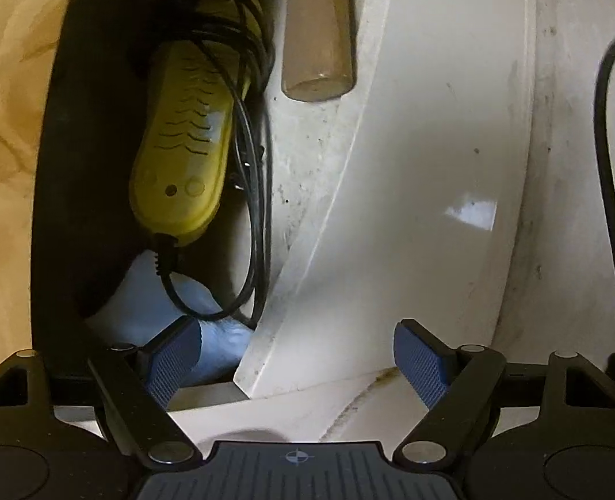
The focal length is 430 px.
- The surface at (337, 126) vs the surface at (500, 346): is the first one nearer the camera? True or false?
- true
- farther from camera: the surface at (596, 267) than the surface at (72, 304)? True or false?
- true
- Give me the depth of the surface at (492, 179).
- 22.2 cm
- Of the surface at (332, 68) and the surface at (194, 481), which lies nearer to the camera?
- the surface at (194, 481)
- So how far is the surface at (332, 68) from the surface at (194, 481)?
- 13.7 cm
